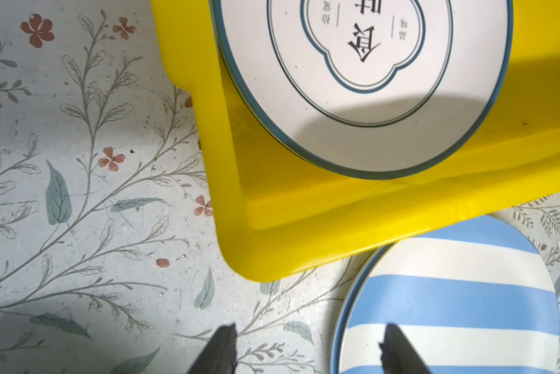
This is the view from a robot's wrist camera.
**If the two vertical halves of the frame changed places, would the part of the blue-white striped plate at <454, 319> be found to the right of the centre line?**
No

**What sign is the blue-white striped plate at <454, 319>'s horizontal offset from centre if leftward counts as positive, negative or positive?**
Negative

